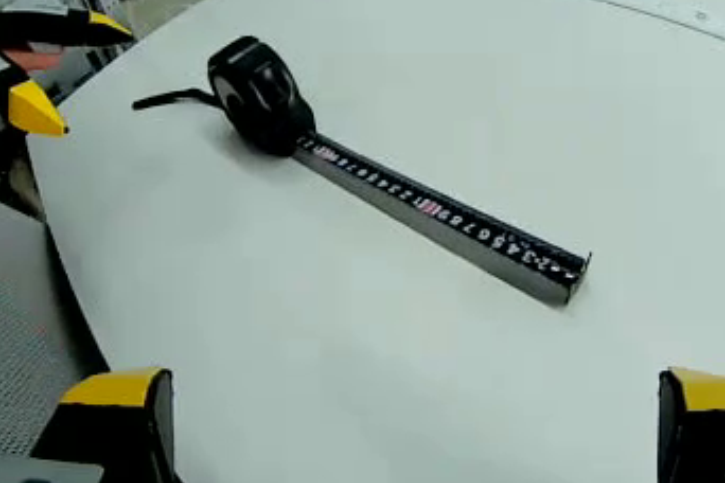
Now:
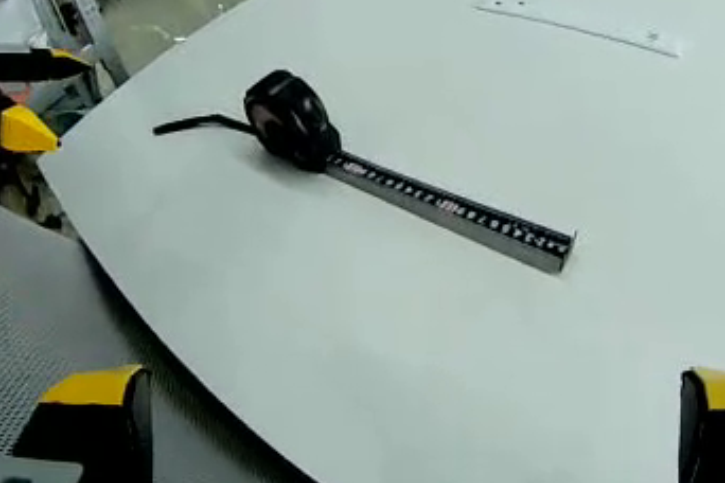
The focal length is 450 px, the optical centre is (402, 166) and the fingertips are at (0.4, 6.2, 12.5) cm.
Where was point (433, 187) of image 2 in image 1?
[412, 181]
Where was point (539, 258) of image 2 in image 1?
[539, 285]
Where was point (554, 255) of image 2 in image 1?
[559, 283]
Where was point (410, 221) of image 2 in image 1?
[384, 222]
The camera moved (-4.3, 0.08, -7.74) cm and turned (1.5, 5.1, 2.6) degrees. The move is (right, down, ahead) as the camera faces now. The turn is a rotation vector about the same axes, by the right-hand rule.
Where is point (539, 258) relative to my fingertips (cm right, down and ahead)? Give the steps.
In image 1: (539, 285)
Lens distortion: small
With the camera's turn undone = (539, 285) rotated by (-1.5, -5.1, -2.6) degrees = (502, 289)
Disparity in x = 502 - 539 = -37 px
Pixels from centre = 502 - 402 = 100 px
Depth = (focal length * move right - pixels from centre * move ahead) / disparity = (450 * (-4.3) - 100 * (-7.74)) / (-37) = (-1935 - (-774)) / (-37) = -1161 / (-37) = 31.4 cm
Right of the camera: about 9.9 cm
Down from the camera: about 6.8 cm
From the fingertips = (right, down, depth) - fingertips = (9.9, 6.8, 31.4) - (0.4, 6.2, 12.5) = (9.5, 0.6, 18.9) cm
Between the fingers? no
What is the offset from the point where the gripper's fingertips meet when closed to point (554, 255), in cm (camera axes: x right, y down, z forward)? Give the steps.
In image 1: (559, 283)
Lens distortion: small
With the camera's turn undone = (559, 283) rotated by (-1.5, -5.1, -2.6) degrees = (521, 286)
Disparity in x = 521 - 554 = -33 px
Pixels from centre = 521 - 402 = 119 px
Depth = (focal length * move right - pixels from centre * move ahead) / disparity = (450 * (-4.3) - 119 * (-7.74)) / (-33) = (-1935 - (-921.06)) / (-33) = -1013.94 / (-33) = 30.7 cm
Right of the camera: about 10.9 cm
Down from the camera: about 6.5 cm
From the fingertips = (right, down, depth) - fingertips = (10.9, 6.5, 30.7) - (0.4, 6.2, 12.5) = (10.5, 0.3, 18.2) cm
Between the fingers? no
